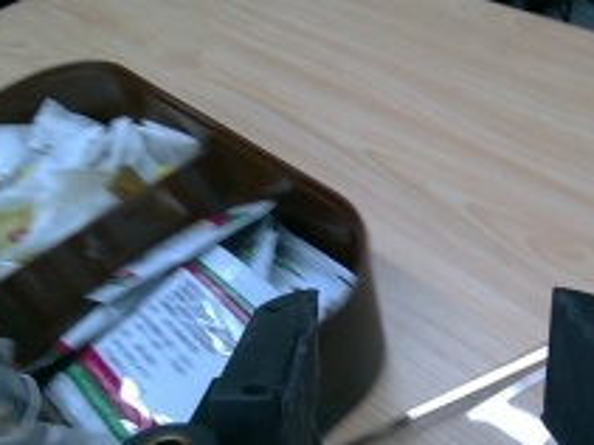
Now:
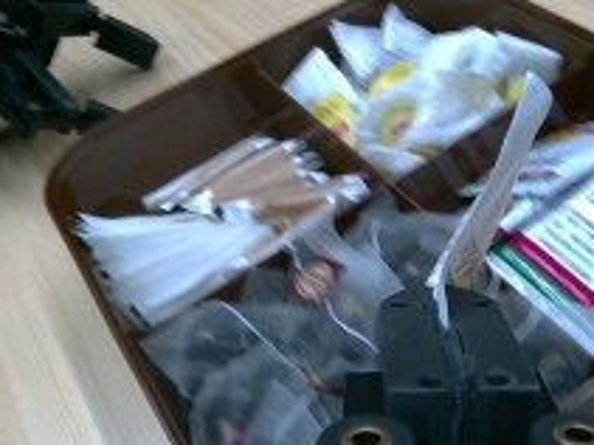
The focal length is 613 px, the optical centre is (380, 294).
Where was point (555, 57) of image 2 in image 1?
[194, 145]
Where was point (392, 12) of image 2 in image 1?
[49, 107]
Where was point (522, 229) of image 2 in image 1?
[92, 342]
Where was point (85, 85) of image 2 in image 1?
out of view
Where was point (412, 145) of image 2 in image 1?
[19, 253]
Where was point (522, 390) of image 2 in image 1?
on the gripper
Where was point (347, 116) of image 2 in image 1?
out of view
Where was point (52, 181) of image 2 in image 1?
out of view
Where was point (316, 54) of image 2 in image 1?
out of view
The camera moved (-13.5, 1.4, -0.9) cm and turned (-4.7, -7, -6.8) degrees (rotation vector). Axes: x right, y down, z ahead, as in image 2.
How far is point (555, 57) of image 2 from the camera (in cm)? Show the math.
In image 1: (194, 145)
Lens distortion: small
Without the rotation = (194, 145) rotated by (4.7, 7, 6.8) degrees = (291, 79)
Disparity in x = 291 - 555 = -264 px
Pixels from centre = 291 - 380 = -89 px
Depth = (focal length * move right - pixels from centre * move ahead) / disparity = (613 * (-13.5) - (-89) * (-0.9)) / (-264) = (-8275.5 - 80.1) / (-264) = -8355.6 / (-264) = 31.7 cm
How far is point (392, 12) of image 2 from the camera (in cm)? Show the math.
In image 1: (49, 107)
Lens distortion: small
Without the rotation = (49, 107) rotated by (4.7, 7, 6.8) degrees = (158, 29)
Disparity in x = 158 - 392 = -234 px
Pixels from centre = 158 - 380 = -222 px
Depth = (focal length * move right - pixels from centre * move ahead) / disparity = (613 * (-13.5) - (-222) * (-0.9)) / (-234) = (-8275.5 - 199.8) / (-234) = -8475.3 / (-234) = 36.2 cm
